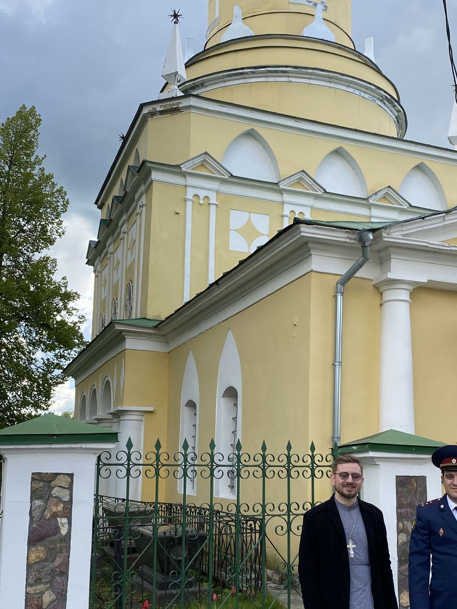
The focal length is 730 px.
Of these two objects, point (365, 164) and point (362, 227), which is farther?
point (365, 164)

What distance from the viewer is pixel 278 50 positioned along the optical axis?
66.1ft

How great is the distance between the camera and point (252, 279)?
1154cm

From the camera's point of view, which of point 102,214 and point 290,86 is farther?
point 102,214

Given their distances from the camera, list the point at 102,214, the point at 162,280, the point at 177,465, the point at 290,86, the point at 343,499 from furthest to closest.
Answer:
the point at 102,214, the point at 290,86, the point at 162,280, the point at 177,465, the point at 343,499

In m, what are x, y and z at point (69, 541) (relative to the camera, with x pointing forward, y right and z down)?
(4.82, -1.07, 1.59)

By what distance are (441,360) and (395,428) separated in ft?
4.50

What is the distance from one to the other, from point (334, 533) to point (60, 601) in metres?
1.98

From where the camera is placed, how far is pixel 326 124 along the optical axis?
18.8m

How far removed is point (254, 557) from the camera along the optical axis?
26.6 ft

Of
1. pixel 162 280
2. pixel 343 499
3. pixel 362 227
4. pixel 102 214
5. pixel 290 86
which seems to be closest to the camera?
pixel 343 499

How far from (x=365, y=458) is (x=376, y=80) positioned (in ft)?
56.7

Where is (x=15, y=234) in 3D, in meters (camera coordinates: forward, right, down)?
(19.05, -5.39, -1.75)

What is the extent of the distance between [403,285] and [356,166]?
32.7 ft

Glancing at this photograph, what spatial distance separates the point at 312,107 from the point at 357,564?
1705 cm

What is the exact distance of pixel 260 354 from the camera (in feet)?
37.3

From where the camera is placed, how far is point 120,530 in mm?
6971

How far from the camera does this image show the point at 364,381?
979 centimetres

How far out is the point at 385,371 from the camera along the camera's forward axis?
966 centimetres

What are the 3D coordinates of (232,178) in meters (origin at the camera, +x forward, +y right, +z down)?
(17.42, 0.10, -2.94)

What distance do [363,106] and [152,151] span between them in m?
6.30

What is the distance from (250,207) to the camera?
17.6 m
